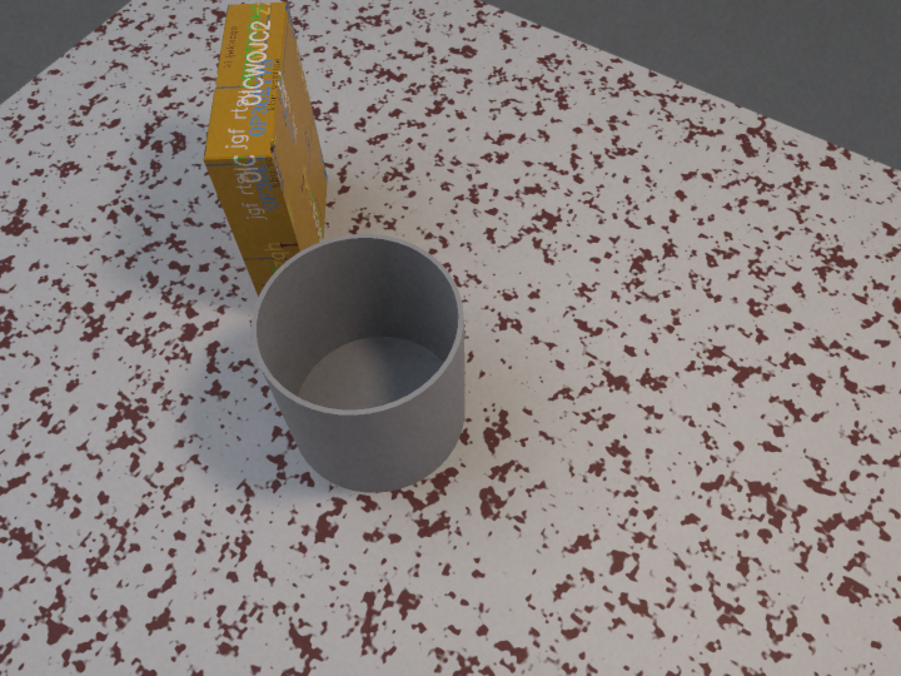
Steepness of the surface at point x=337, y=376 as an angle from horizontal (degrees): 0
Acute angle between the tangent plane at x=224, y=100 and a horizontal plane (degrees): 0
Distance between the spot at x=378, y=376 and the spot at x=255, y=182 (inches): 5.1
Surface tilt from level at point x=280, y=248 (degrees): 90
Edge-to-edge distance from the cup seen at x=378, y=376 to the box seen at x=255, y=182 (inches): 0.9
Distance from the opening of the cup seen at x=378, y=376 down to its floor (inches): 3.5
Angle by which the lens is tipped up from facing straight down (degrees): 31
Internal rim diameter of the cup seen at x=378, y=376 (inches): 3.5
